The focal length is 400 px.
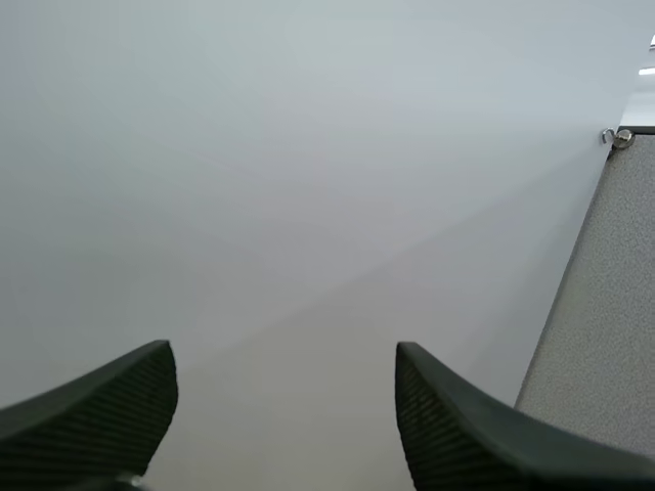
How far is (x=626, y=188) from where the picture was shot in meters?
0.427

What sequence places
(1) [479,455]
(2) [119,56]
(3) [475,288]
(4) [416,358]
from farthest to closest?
1. (3) [475,288]
2. (2) [119,56]
3. (4) [416,358]
4. (1) [479,455]

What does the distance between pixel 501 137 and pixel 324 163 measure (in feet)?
0.657

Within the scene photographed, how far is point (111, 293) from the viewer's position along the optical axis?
37.4 centimetres

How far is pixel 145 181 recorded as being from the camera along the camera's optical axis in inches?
14.21

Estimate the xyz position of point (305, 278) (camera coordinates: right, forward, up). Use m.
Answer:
(-0.026, 0.418, -0.031)

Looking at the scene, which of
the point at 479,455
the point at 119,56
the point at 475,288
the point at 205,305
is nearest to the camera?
the point at 479,455

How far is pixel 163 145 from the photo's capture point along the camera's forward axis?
35.7 centimetres

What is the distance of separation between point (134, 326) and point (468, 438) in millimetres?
388

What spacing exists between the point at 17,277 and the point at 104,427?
35.4cm

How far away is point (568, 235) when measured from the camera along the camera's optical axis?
0.480 meters

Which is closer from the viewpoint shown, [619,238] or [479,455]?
[479,455]

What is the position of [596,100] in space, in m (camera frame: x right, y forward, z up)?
(0.304, 0.448, 0.170)

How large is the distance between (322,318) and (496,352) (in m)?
0.233

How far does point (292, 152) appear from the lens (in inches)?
15.12

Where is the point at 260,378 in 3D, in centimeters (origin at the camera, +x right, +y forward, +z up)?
(-7.6, 43.4, -14.2)

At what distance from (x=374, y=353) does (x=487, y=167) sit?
245mm

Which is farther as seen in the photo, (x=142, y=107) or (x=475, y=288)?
(x=475, y=288)

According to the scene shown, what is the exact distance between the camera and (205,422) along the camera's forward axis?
43.3 cm

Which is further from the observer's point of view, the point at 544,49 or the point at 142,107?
the point at 544,49

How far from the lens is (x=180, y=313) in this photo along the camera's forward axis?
0.395 meters

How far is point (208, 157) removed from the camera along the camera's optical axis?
368 millimetres

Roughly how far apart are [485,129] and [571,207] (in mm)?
152
